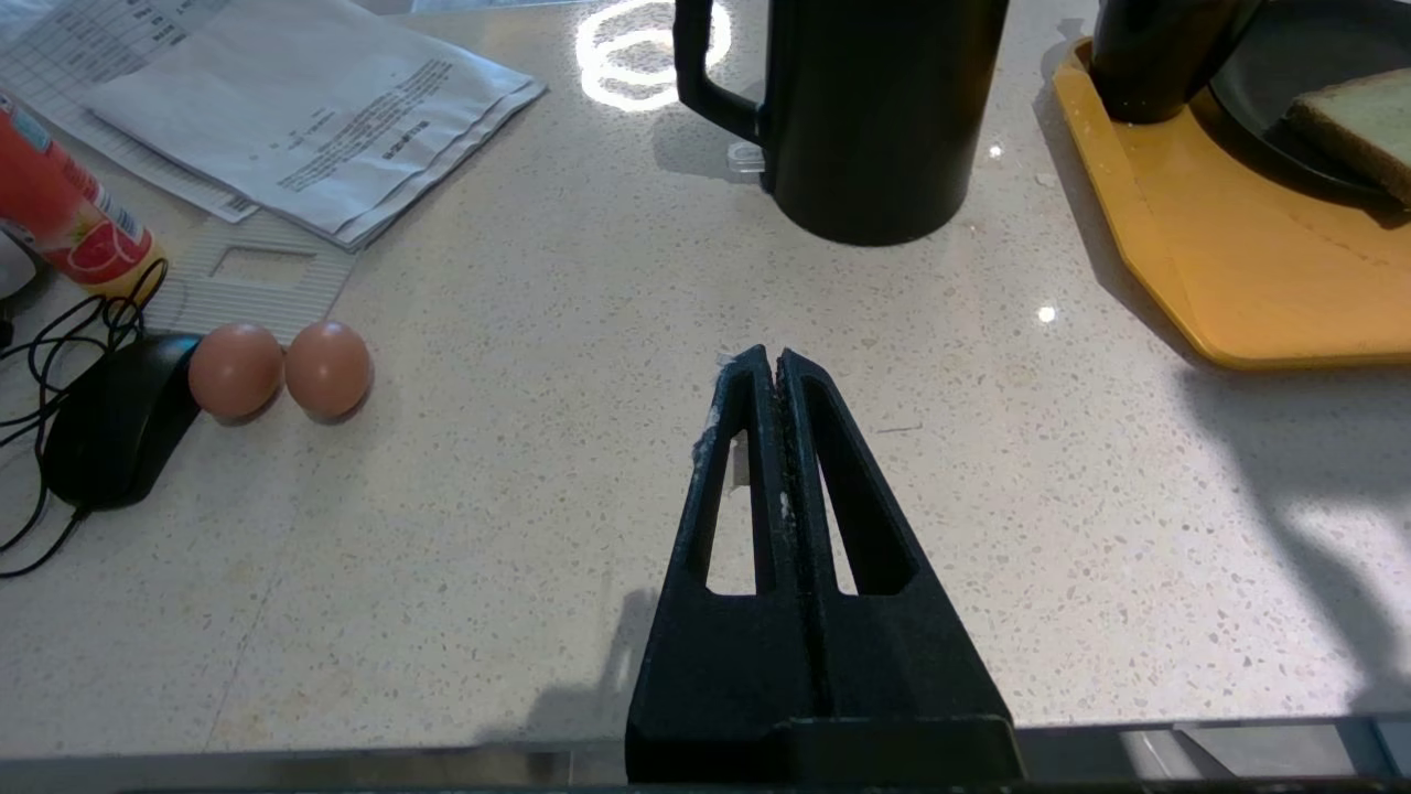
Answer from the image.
- If you numbered the black mouse and the kettle from right to left, which would get number 1: the kettle or the black mouse?
= the kettle
- Suppose someone pokes the black mouse so it slides right in the picture; does it go away from the centre or toward the centre of the frame?
= toward the centre
- If the photo were flipped upside down, which of the kettle or the black mouse would end up nearer the top edge?
= the black mouse
